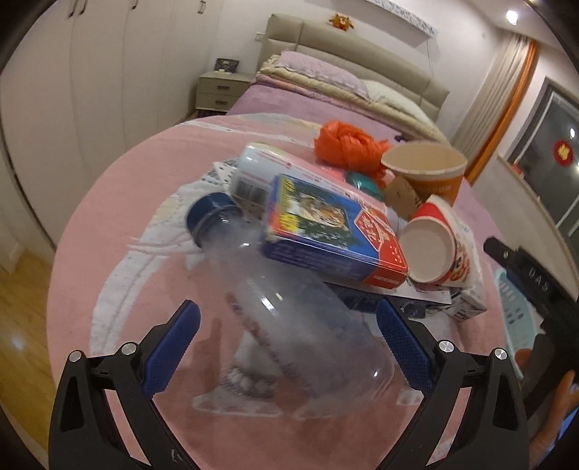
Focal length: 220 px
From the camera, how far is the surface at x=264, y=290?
roughly 117 mm
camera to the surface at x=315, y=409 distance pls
roughly 112 mm
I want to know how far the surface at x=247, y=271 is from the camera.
roughly 121 mm
